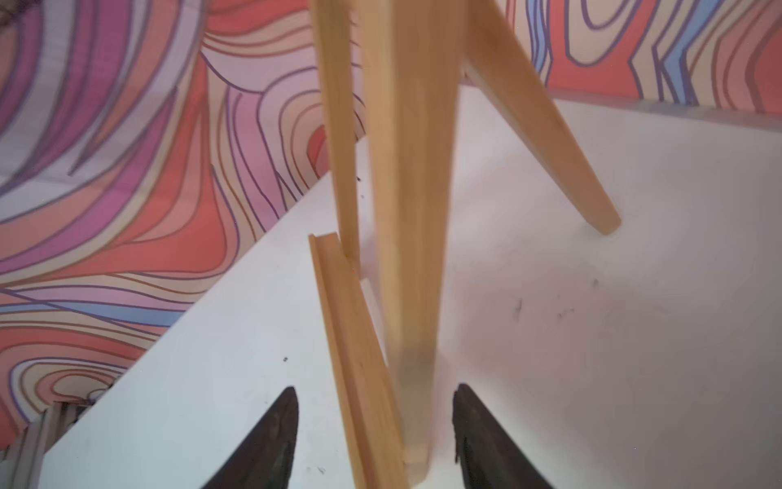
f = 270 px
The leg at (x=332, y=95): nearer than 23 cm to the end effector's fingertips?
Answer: Yep
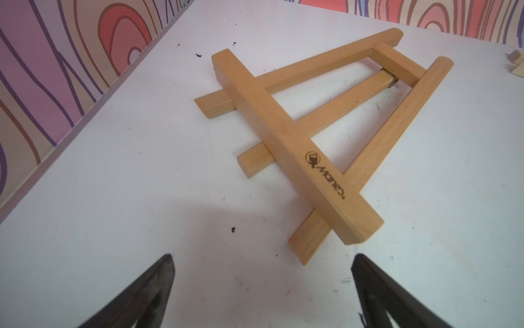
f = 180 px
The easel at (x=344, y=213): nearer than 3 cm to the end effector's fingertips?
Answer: Nope
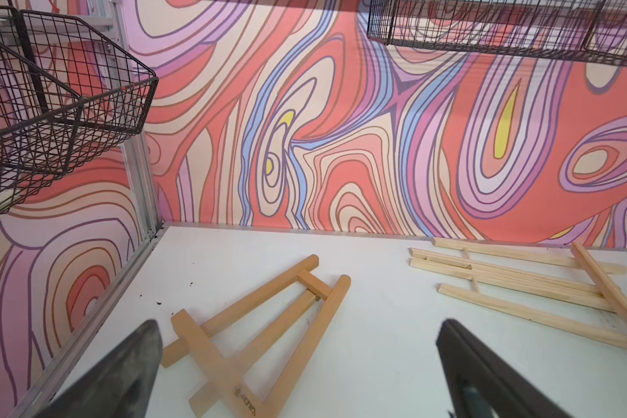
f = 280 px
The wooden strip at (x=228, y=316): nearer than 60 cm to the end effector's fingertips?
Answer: Yep
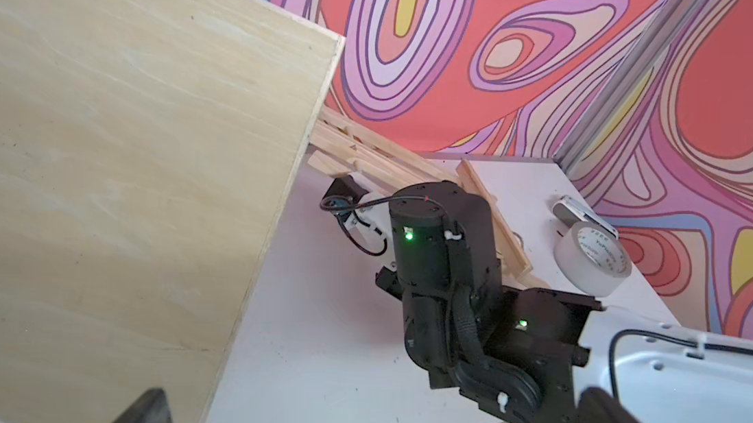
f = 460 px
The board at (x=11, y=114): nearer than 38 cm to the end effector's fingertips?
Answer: Yep
